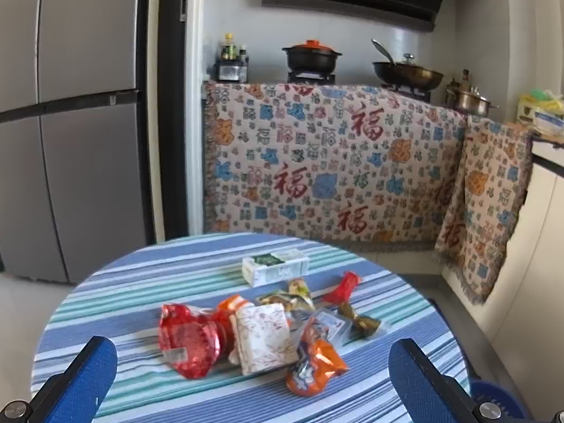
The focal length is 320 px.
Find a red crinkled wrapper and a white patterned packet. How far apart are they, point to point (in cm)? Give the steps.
Red crinkled wrapper: pixel (187, 339), depth ≈ 37.0 cm
White patterned packet: pixel (262, 339), depth ≈ 36.2 cm
Difference across the image ≈ 9.0 cm
Depth difference = 37.0 - 36.2 = 0.8 cm
Total distance = √(difference across the image² + depth difference²) = √(9.0² + 0.8²) = 9.0 cm
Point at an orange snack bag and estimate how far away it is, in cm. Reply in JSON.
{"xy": [315, 368], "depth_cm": 32.4}
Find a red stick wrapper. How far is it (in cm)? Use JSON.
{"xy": [342, 286], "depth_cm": 50.2}
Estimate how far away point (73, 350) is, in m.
0.376
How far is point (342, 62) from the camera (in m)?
1.320
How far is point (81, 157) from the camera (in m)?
0.946
